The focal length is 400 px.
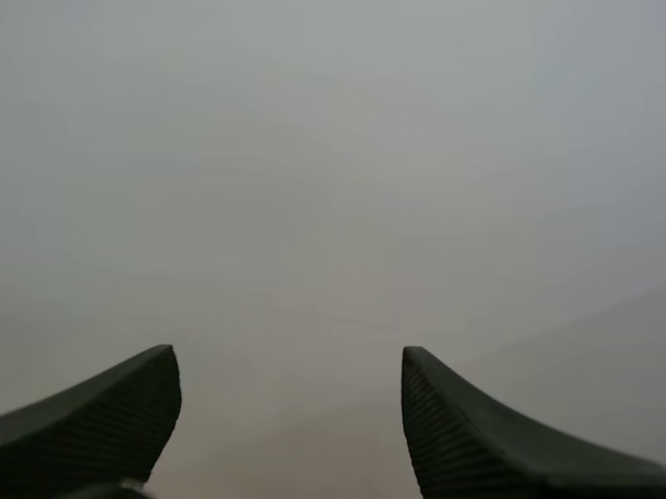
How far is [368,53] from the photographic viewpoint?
291mm

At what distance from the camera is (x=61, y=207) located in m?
0.389

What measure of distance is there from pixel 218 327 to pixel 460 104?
317mm

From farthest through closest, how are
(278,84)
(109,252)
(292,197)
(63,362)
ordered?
(63,362) > (109,252) > (292,197) > (278,84)

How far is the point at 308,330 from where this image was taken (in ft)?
1.350

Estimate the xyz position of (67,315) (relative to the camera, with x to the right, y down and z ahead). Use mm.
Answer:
(-305, 70, 454)

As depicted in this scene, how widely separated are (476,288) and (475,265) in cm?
2.3

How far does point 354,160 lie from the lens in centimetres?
32.7

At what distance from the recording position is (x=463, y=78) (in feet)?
0.946

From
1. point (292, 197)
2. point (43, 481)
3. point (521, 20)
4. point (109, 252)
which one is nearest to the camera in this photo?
point (43, 481)

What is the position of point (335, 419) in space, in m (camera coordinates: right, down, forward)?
(0.000, 0.192, 0.465)

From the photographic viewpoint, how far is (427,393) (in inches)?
3.63

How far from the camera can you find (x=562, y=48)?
0.271 m

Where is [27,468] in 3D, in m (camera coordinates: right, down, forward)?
(-0.048, 0.034, 0.063)

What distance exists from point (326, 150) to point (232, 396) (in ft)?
1.028

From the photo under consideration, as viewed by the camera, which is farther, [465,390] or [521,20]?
[521,20]

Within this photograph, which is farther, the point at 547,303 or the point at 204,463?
the point at 204,463

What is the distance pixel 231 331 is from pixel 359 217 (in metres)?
0.190

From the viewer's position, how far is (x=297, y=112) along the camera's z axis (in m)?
0.317

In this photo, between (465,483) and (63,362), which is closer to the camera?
(465,483)

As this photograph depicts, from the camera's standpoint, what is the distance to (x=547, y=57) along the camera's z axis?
0.275 m

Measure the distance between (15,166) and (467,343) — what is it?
46.2 centimetres

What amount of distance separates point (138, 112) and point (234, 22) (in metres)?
0.112
